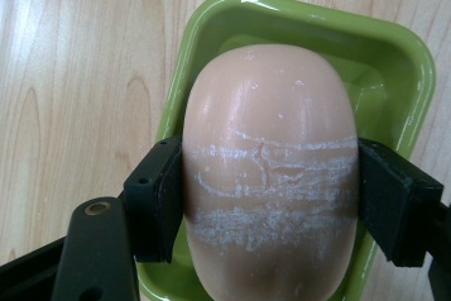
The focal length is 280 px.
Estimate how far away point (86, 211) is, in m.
0.065
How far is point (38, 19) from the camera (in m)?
0.149
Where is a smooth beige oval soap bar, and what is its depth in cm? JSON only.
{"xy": [270, 139], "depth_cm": 6.7}
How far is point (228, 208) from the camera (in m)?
0.070
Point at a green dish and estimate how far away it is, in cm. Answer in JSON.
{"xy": [377, 53], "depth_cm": 10.5}
